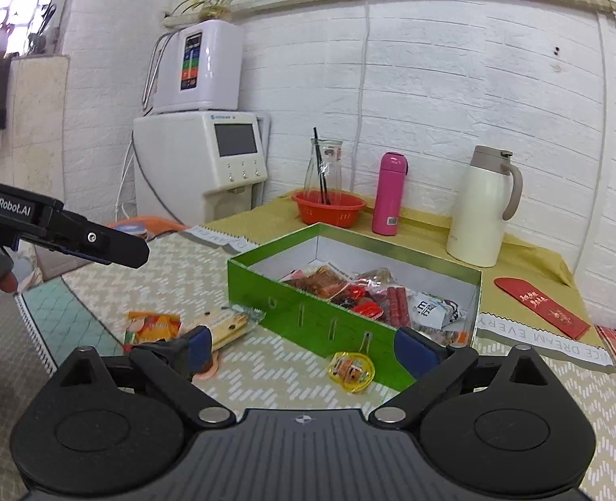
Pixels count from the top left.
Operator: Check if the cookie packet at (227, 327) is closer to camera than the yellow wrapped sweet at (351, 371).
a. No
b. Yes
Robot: a
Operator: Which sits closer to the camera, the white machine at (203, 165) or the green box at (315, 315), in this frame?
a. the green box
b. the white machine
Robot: a
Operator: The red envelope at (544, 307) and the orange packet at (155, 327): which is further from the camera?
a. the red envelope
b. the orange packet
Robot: a
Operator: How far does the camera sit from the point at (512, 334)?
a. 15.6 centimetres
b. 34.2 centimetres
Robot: b
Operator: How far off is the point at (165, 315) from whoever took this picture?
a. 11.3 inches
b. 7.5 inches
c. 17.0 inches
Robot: a
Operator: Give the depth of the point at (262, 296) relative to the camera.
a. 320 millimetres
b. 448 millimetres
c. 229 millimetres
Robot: a
